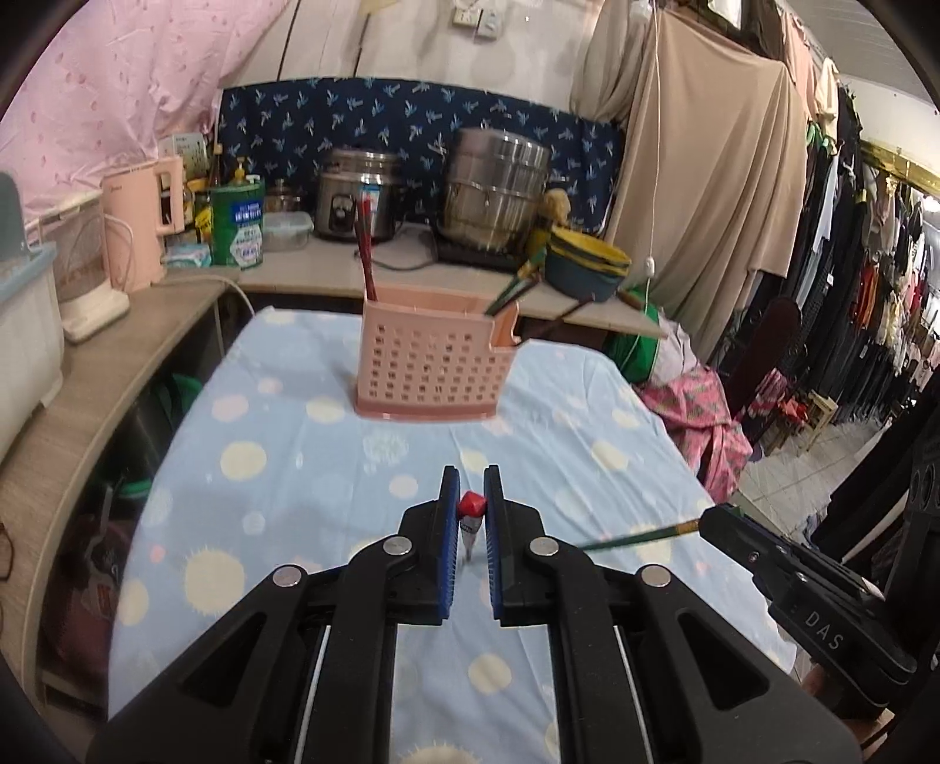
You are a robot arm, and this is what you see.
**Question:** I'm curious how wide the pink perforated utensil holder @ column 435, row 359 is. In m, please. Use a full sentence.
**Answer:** For the pink perforated utensil holder @ column 435, row 359, the width is 0.177 m.

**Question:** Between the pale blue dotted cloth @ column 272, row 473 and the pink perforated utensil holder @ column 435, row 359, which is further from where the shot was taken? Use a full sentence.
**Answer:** Ranking the pink perforated utensil holder @ column 435, row 359 and the pale blue dotted cloth @ column 272, row 473 by depth, the farther comes out as the pink perforated utensil holder.

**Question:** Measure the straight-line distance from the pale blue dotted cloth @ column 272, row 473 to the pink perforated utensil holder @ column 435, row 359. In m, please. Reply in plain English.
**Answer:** Straight-line distance, the pale blue dotted cloth @ column 272, row 473 to the pink perforated utensil holder @ column 435, row 359: 0.212 m.

